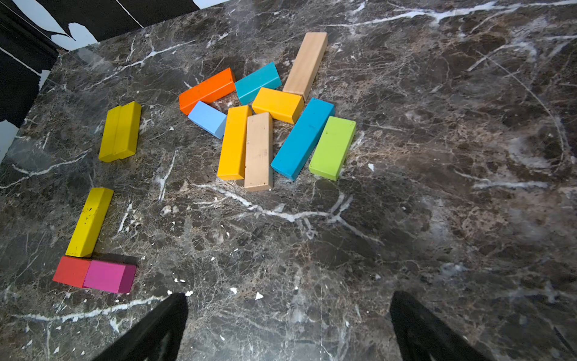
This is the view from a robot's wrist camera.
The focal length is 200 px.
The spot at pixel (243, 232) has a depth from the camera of 225 mm.
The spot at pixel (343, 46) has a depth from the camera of 272 mm.
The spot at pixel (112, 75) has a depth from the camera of 416 mm.
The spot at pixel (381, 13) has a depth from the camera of 272 mm.
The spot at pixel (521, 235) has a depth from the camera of 160 mm.
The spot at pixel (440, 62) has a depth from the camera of 227 mm.
